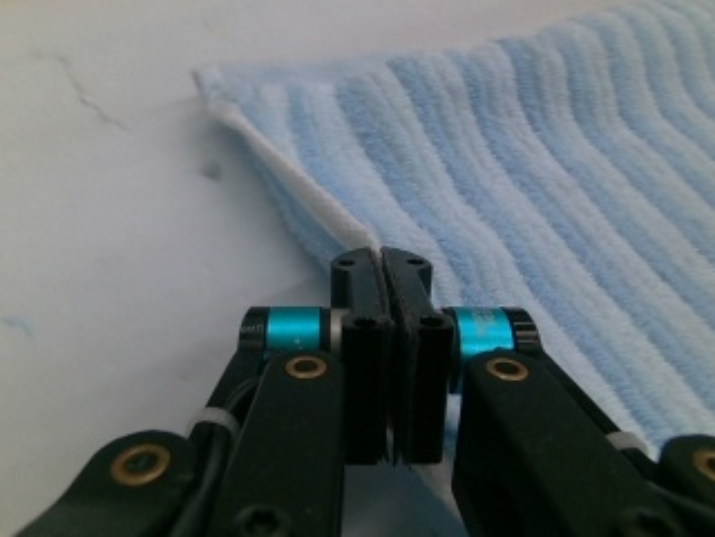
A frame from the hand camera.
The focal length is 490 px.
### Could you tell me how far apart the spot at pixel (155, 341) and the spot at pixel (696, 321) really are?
~14.1 cm

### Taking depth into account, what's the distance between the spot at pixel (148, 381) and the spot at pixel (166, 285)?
~2.3 cm

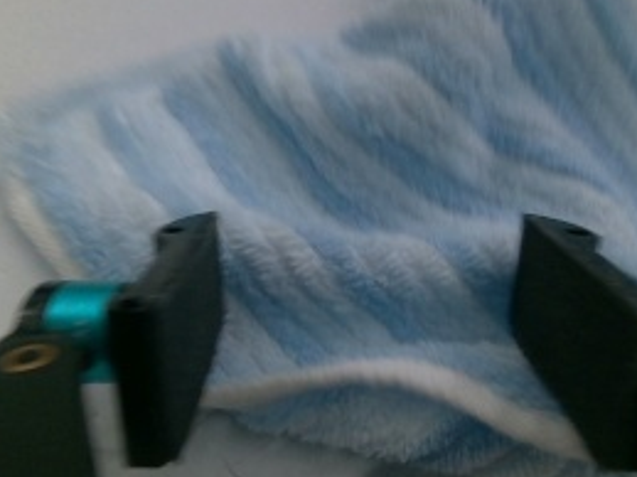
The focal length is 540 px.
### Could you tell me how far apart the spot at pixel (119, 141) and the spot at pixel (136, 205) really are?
~2.1 cm

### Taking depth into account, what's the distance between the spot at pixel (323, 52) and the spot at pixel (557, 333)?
~8.1 cm

